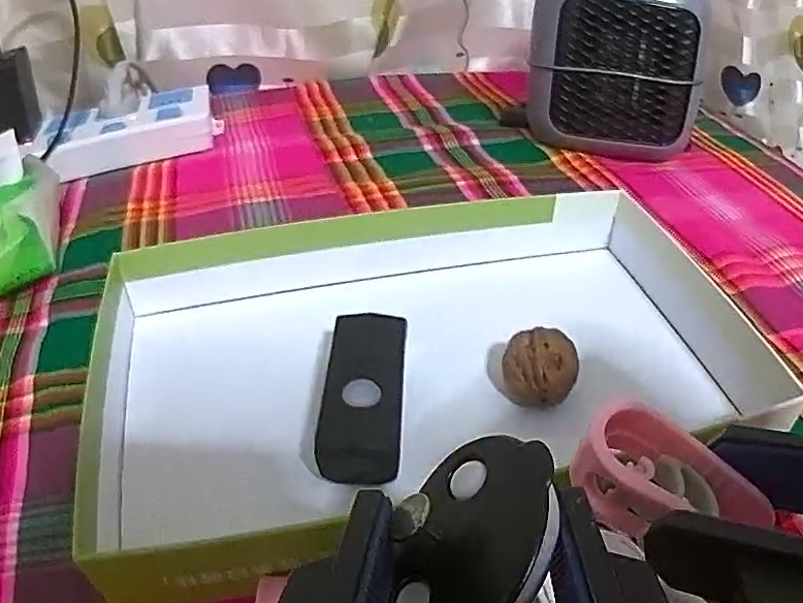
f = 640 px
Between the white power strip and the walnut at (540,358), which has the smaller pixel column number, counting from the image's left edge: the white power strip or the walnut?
The white power strip.

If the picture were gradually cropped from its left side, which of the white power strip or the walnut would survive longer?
The walnut.

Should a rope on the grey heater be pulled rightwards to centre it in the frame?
No.

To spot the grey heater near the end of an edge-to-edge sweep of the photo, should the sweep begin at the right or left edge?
Left.

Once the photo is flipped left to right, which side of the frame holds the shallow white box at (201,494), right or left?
Right.

